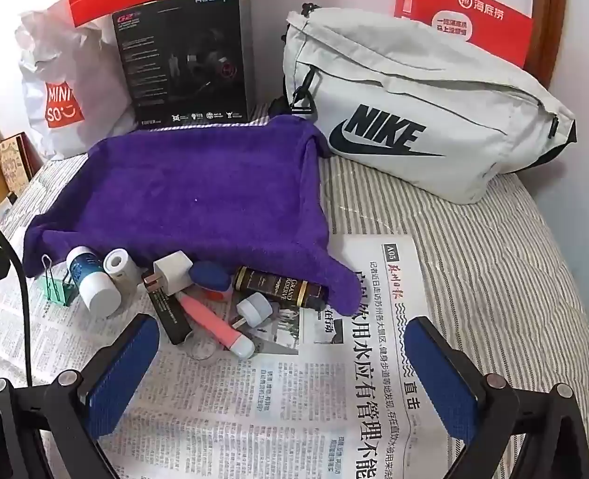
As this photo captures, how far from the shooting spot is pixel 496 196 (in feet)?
1.143

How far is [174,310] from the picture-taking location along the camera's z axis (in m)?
0.226

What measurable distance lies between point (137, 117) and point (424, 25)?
488 millimetres

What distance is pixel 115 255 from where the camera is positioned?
0.783 ft

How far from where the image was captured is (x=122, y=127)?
16.94 inches

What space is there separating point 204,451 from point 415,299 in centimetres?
21.4

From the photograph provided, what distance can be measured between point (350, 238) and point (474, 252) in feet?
0.490

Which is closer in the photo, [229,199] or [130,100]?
[229,199]

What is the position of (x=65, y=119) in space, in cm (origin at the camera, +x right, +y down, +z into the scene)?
(-37.7, -19.8, 33.3)

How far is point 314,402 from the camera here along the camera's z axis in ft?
0.612

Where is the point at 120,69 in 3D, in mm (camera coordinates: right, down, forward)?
(-296, -293, 363)

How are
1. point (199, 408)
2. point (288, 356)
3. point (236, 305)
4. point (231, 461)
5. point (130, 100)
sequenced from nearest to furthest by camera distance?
point (231, 461), point (199, 408), point (288, 356), point (236, 305), point (130, 100)

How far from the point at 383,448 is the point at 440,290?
155 millimetres

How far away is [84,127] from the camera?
1.198 feet

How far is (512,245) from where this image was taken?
28.8 cm

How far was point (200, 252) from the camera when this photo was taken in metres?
0.243

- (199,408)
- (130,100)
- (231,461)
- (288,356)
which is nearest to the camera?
(231,461)

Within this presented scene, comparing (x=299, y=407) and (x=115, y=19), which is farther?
(x=115, y=19)

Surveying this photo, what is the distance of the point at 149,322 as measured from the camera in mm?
94

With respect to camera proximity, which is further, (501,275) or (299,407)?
(501,275)

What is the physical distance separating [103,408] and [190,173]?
13.30 inches

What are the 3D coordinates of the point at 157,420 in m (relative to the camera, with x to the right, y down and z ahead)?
(-0.101, 0.137, 0.167)

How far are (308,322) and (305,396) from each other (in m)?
0.064
